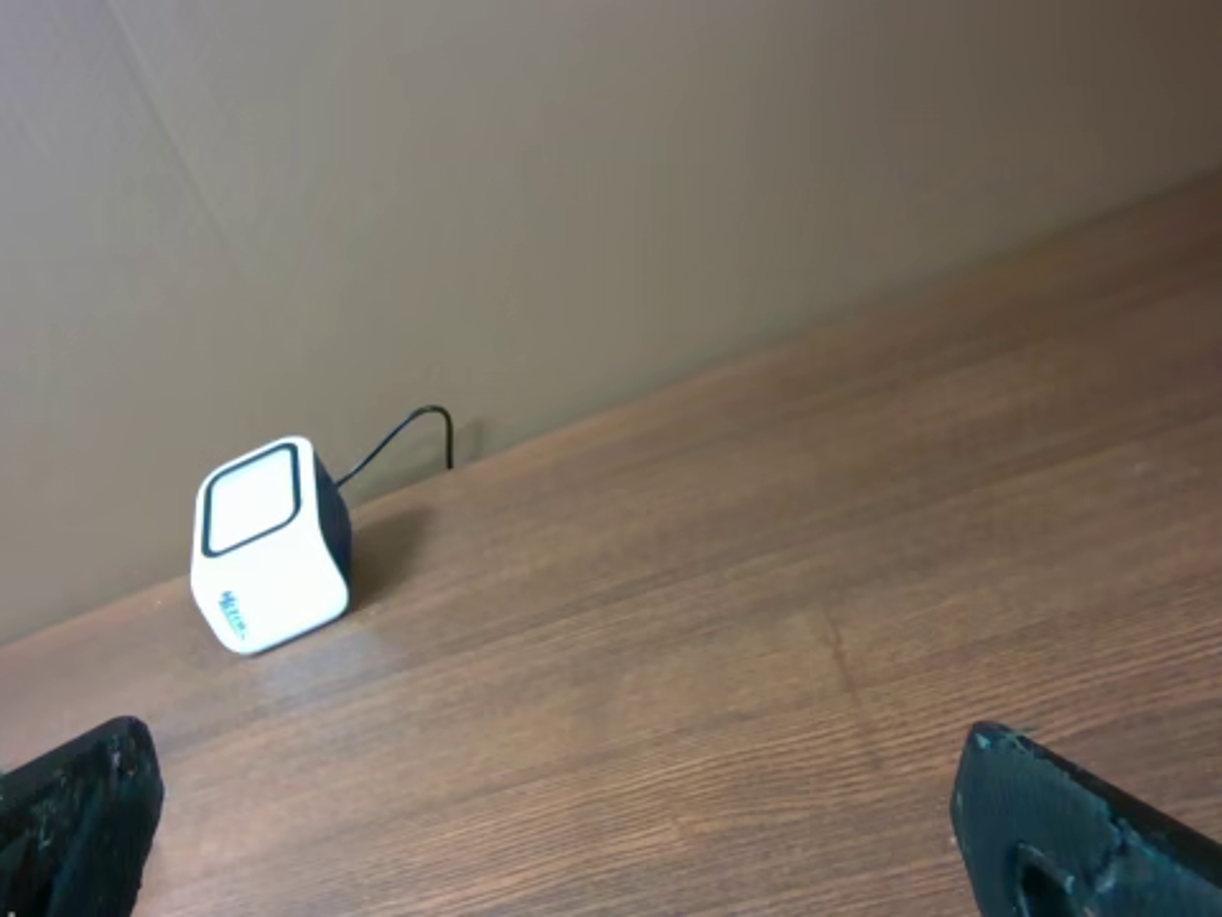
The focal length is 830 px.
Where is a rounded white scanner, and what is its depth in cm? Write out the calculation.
Location: (273, 520)
Edges: (192, 580), (346, 512)
Size in pixels = sqrt((346 - 192)^2 + (580 - 512)^2) = 168 px
Real size ≈ 10.3 cm
Distance = focal length * real size / size in pixels = 830 * 10.3 / 168 = 50.9 cm
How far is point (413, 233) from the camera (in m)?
0.59
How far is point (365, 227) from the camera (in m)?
0.59
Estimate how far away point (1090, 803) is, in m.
0.07
